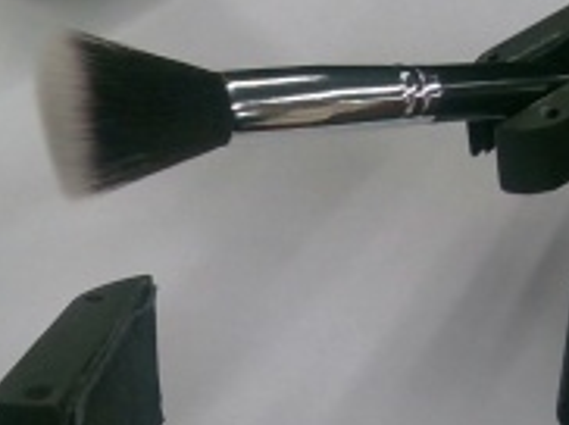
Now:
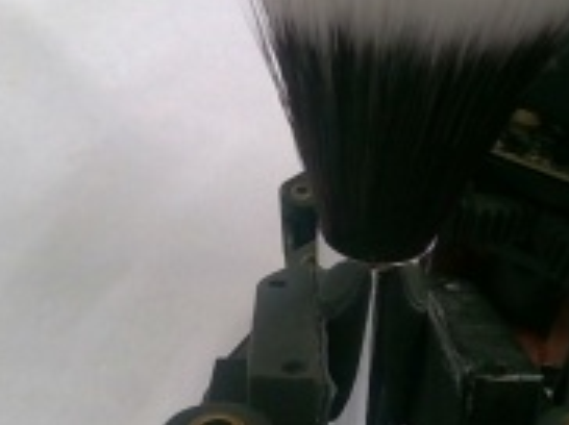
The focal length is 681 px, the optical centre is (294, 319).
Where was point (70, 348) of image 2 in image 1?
[274, 305]
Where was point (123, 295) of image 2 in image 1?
[323, 256]
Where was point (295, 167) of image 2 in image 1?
hidden
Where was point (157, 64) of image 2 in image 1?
[355, 35]
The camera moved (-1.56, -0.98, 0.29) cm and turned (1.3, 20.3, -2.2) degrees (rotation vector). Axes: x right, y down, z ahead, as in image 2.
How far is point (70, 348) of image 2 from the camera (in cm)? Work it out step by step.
Same point in image 1: (274, 305)
Lens distortion: small
With the camera's turn undone = (274, 305) rotated by (-1.3, -20.3, 2.2) degrees = (20, 314)
Parallax in x = 20 − 70 = -50 px
Pixels from centre = 20 − 294 = -274 px
Depth = (focal length × move right − pixels from centre × move ahead) / parallax = (681 × (-1.56) − (-274) × 0.29) / (-50) = (-1062.36 − (-79.46)) / (-50) = -982.9 / (-50) = 19.7 cm
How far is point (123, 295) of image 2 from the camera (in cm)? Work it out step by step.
Same point in image 1: (323, 256)
Lens distortion: small
With the camera's turn undone = (323, 256) rotated by (-1.3, -20.3, 2.2) degrees = (77, 265)
Parallax in x = 77 − 123 = -46 px
Pixels from centre = 77 − 294 = -217 px
Depth = (focal length × move right − pixels from centre × move ahead) / parallax = (681 × (-1.56) − (-217) × 0.29) / (-46) = (-1062.36 − (-62.93)) / (-46) = -999.43 / (-46) = 21.7 cm
